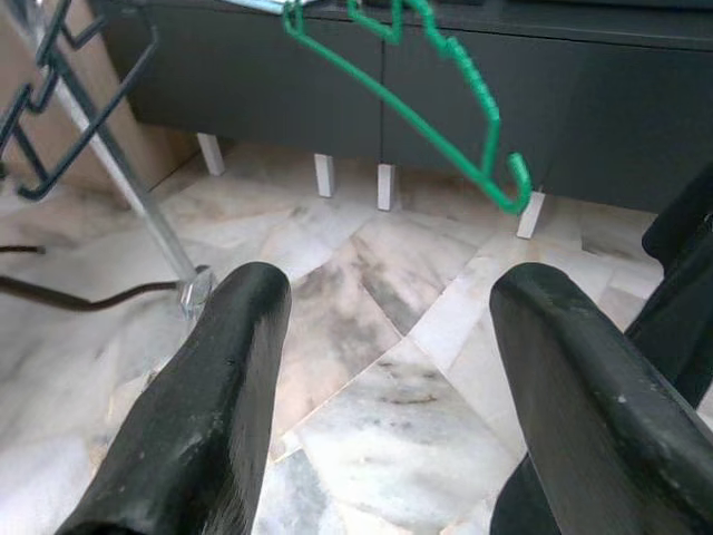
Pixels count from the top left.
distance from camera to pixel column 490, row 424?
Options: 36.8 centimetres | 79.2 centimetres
79.2 centimetres
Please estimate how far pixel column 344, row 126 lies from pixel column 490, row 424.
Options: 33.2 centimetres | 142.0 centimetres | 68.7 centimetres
68.7 centimetres
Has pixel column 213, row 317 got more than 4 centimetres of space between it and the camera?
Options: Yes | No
Yes
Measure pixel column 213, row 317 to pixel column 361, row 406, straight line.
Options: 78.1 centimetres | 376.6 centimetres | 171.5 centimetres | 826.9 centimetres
78.1 centimetres
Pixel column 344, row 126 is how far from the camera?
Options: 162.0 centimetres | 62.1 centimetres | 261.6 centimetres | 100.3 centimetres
100.3 centimetres
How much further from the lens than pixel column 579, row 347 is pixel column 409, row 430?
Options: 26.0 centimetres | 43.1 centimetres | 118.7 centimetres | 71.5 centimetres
71.5 centimetres
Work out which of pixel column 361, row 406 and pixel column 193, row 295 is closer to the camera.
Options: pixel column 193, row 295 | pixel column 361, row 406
pixel column 193, row 295
